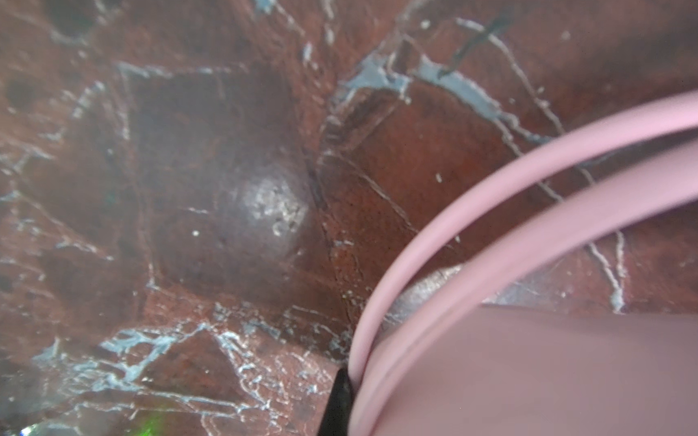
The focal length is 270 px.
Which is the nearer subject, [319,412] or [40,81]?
[40,81]

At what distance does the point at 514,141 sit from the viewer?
0.219 ft

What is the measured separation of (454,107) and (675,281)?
0.09 m

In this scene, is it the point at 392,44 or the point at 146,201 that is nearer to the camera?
the point at 392,44

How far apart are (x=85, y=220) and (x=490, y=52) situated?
0.12 m

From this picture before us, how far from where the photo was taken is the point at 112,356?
10.9cm

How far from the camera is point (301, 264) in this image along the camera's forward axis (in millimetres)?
86

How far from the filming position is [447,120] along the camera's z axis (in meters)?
0.07

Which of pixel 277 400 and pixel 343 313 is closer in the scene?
pixel 343 313

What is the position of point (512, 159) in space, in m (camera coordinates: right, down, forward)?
(0.042, -0.014, 0.068)

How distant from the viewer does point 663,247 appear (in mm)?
74

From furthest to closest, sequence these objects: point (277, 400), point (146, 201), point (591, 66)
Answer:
point (277, 400)
point (146, 201)
point (591, 66)

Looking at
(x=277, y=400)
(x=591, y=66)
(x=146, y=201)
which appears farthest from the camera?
(x=277, y=400)

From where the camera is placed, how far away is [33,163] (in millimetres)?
80

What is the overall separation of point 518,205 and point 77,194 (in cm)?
12.5

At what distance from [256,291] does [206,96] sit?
55 millimetres

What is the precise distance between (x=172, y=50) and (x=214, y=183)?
3.0 cm

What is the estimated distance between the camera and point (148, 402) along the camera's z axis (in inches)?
4.69

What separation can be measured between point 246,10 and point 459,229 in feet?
0.24

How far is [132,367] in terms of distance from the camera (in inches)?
4.37

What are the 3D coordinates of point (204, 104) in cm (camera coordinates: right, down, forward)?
(-3.6, -2.6, 7.0)

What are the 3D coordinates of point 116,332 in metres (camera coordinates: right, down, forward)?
(-0.086, 0.040, 0.104)

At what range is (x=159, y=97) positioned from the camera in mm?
70
